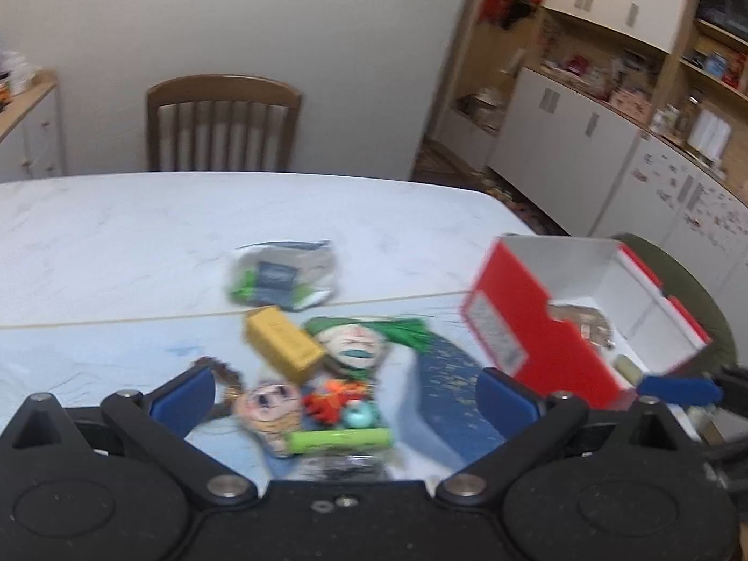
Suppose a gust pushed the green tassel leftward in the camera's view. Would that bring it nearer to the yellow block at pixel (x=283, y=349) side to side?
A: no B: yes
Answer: B
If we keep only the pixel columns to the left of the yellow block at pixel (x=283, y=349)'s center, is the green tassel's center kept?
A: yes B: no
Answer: B
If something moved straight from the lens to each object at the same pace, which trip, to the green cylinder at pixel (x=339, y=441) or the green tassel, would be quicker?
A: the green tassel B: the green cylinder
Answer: B
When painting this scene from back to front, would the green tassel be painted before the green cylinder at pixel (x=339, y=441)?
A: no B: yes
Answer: B
